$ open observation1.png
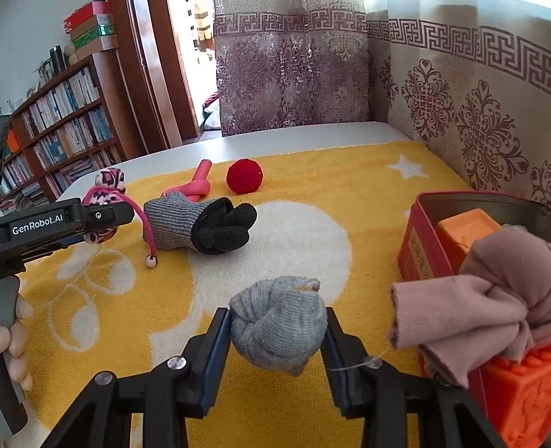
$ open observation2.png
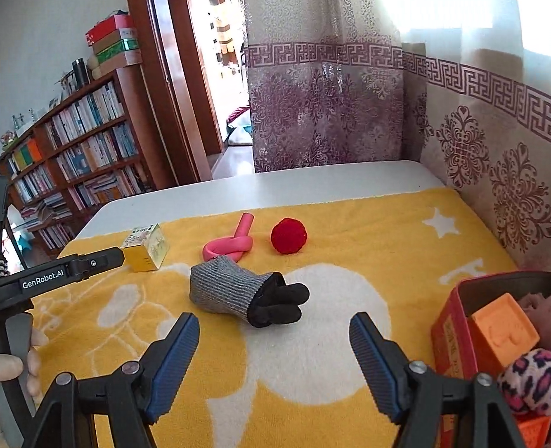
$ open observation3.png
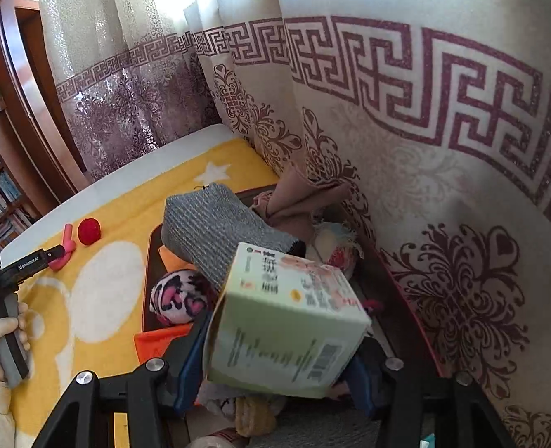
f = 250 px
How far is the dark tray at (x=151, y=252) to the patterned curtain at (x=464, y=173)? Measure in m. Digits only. 0.239
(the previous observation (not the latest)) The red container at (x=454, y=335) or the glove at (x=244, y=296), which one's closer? red container
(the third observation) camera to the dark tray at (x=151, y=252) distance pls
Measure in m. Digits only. 0.213
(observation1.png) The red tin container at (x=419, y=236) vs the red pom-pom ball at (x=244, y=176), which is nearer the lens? red tin container
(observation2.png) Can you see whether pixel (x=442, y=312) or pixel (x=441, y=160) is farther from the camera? pixel (x=441, y=160)
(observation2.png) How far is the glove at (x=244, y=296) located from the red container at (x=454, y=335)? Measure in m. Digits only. 0.171
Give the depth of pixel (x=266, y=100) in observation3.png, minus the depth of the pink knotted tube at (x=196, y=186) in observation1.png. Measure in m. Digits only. -0.039
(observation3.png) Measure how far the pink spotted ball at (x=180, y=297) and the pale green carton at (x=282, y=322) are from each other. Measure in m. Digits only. 0.086
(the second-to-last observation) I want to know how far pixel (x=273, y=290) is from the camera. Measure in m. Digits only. 0.210
